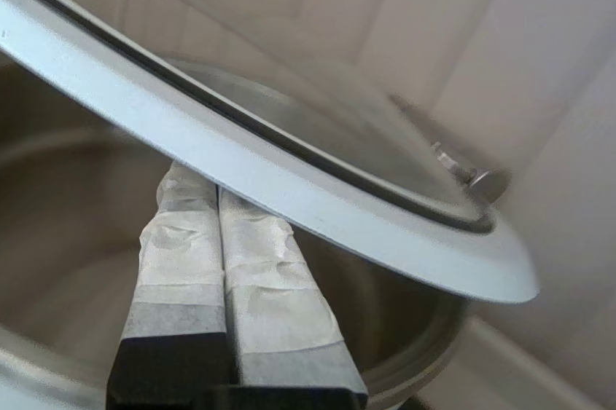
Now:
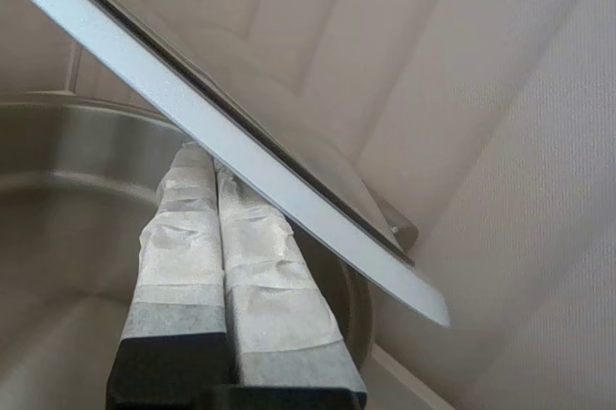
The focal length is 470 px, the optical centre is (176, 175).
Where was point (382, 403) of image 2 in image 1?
[466, 364]
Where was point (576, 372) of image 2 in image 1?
out of view
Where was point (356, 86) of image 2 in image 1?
[435, 23]
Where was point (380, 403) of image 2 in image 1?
[464, 364]
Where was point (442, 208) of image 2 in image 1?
[537, 151]
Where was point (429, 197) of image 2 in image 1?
[522, 140]
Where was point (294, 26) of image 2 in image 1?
out of view
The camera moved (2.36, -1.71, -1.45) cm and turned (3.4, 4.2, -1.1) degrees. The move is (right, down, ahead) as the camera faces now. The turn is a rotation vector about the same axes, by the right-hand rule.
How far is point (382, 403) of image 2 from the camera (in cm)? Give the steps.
Match in image 1: (466, 364)
Lens distortion: small
Corrected for the turn = (466, 364) rotated by (-3.4, -4.2, 1.1) degrees = (423, 394)
Shift in x = 423 - 382 = 41 px
Pixels from centre = 423 - 176 = 247 px
Depth = (focal length * move right - pixels from centre * move ahead) / shift = (470 * 2.36 - 247 * (-1.45)) / 41 = (1109.2 - (-358.15)) / 41 = 1467.35 / 41 = 35.8 cm
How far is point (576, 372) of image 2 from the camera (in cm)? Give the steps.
Match in image 1: out of view, so can't triangulate
Depth by eye ≈ 29.3 cm
